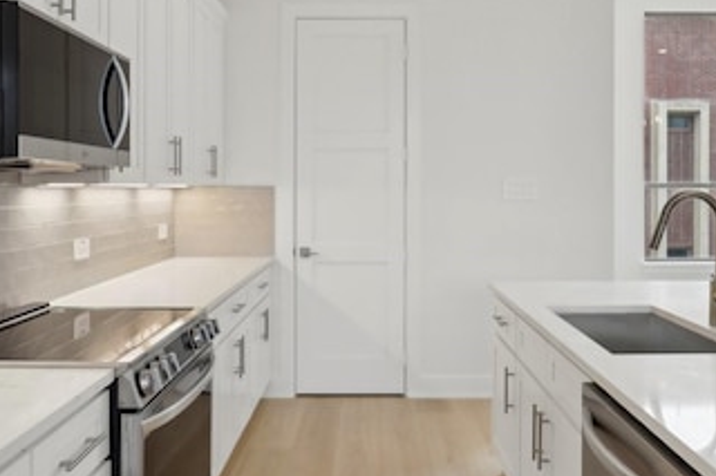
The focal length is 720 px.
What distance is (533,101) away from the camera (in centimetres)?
427

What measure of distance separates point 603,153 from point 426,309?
4.67 feet

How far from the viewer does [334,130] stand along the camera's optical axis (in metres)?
4.27

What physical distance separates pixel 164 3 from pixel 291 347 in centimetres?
217

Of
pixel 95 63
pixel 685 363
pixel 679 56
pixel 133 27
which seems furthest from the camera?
pixel 679 56

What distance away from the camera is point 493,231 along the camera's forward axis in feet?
14.2

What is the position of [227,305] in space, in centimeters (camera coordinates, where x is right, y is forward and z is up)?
(-54, 303, -27)

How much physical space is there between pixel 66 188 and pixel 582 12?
121 inches

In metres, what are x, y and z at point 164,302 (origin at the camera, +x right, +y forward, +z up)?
(-0.70, 2.65, -0.23)

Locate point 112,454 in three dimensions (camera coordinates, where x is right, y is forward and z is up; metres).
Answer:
(-0.58, 1.79, -0.51)

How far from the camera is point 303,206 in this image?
14.2ft

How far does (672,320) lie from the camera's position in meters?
2.38

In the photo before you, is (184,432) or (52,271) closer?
(184,432)

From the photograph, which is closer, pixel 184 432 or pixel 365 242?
pixel 184 432

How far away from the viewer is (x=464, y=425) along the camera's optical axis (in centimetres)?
393

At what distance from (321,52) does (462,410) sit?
7.35 ft

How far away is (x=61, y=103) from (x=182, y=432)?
1.00 meters

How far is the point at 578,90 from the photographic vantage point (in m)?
4.26

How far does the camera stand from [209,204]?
4.35 m

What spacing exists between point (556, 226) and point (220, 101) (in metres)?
2.12

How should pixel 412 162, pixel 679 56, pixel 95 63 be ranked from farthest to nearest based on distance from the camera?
1. pixel 679 56
2. pixel 412 162
3. pixel 95 63

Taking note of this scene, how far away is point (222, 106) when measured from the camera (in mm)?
4176

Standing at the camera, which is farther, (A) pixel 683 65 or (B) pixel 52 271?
(A) pixel 683 65
